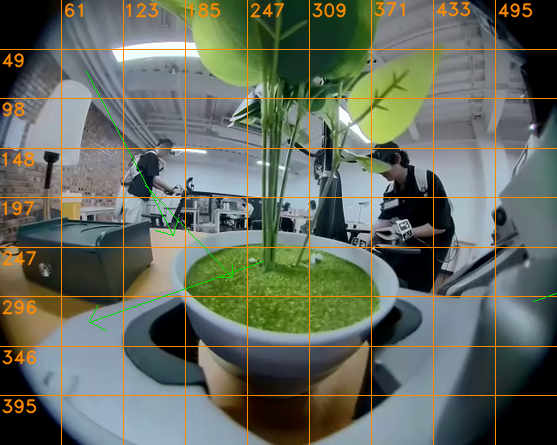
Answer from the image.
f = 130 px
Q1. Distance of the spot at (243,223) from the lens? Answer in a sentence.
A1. The z-distance from the camera to the spot at (243,223) is 335 cm.

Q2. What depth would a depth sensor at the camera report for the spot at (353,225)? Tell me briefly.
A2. The camera depth at the spot at (353,225) is 261 cm.

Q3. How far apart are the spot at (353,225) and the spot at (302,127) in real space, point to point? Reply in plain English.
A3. Straight-line distance, the spot at (353,225) to the spot at (302,127): 251 cm.

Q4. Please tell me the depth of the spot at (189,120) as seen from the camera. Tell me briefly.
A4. The camera depth at the spot at (189,120) is 225 cm.

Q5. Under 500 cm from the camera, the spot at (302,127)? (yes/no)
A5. Yes

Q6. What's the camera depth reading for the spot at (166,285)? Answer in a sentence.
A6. In camera coordinates, the spot at (166,285) has a depth of 14 cm.

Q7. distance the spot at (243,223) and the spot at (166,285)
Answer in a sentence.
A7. As the crow flies, the spot at (243,223) to the spot at (166,285) is 332 cm.

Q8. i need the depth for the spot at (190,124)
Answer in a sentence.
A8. The estimated depth of the spot at (190,124) from the camera is 217 cm.

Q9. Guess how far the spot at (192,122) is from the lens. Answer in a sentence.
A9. The z-distance from the camera to the spot at (192,122) is 213 cm.

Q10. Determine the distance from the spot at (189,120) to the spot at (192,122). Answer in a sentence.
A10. The Euclidean distance from the spot at (189,120) to the spot at (192,122) measures 36 cm.

